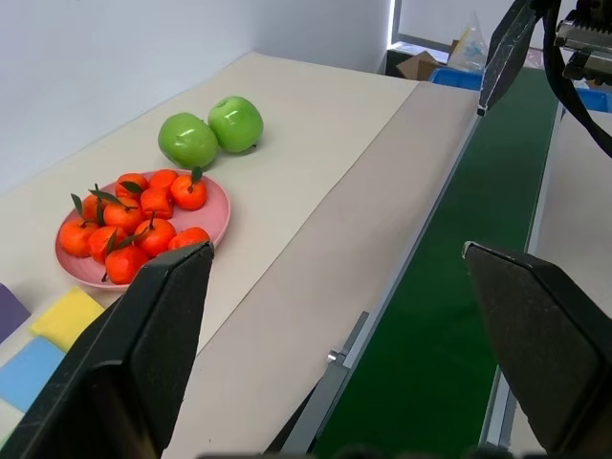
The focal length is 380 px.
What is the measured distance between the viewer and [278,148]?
55.6cm

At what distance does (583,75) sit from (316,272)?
26.6 cm

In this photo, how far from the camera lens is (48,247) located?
429mm

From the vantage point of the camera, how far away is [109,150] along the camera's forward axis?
582 mm

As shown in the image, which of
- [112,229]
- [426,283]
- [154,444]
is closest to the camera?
[154,444]

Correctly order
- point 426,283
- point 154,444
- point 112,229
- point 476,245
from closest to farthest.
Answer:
point 154,444, point 476,245, point 426,283, point 112,229

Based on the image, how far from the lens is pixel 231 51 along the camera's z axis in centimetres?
79.8

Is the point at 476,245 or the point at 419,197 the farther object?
the point at 419,197

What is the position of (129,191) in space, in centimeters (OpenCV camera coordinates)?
(-19.8, -4.3, 42.1)

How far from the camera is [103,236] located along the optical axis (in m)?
0.38

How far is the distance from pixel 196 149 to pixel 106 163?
0.17 m

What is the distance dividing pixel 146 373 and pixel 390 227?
1.253 feet

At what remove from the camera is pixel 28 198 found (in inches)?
19.91

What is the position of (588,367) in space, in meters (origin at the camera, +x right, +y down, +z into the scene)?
(0.046, 0.023, 0.061)

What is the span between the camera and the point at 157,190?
0.43 m

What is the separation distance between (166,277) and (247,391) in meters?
0.26

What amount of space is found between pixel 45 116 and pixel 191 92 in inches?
10.60

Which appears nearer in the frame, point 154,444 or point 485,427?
point 154,444

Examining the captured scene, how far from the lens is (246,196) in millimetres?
480

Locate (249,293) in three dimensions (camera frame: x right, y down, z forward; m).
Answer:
(-0.056, 0.062, 0.370)

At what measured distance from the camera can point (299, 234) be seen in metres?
0.42

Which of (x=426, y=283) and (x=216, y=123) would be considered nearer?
(x=426, y=283)

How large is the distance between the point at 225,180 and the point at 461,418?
395mm
